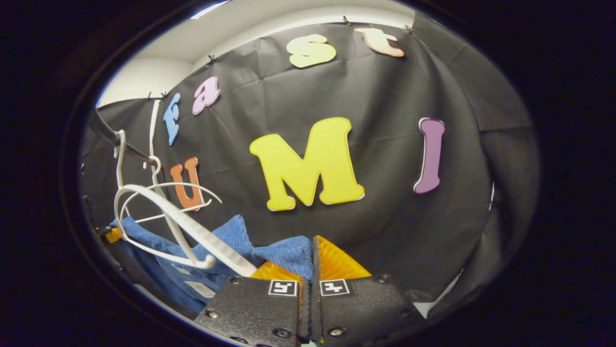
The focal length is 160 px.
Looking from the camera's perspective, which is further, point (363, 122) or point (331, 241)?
point (331, 241)

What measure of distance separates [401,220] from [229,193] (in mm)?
677

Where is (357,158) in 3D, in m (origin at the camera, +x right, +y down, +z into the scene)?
(0.149, -0.065, 0.457)

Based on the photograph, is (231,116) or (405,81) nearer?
(405,81)

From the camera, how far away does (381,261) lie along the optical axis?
1.669 ft

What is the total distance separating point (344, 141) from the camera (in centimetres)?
45.5

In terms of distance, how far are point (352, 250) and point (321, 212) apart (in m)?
0.220

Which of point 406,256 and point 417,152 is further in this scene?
point 406,256

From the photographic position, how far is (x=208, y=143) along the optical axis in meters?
0.567

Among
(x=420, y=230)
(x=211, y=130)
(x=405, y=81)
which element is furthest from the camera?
(x=211, y=130)

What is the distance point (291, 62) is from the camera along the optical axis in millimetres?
465

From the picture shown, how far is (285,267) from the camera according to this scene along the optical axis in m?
0.088

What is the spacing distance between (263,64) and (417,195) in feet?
2.865

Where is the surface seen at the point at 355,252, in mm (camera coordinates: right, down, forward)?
(179, 330, 514)

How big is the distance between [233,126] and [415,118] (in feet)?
2.216

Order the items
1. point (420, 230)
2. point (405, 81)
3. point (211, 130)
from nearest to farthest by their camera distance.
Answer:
point (405, 81) < point (420, 230) < point (211, 130)

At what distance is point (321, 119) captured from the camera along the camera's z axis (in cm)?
46.9

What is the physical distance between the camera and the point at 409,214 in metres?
0.459

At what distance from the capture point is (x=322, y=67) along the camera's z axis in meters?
0.447

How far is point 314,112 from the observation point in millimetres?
474

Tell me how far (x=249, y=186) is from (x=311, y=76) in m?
0.534

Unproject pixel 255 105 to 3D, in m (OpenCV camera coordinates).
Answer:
(-0.211, -0.317, 0.514)

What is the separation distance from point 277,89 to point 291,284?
0.630 metres
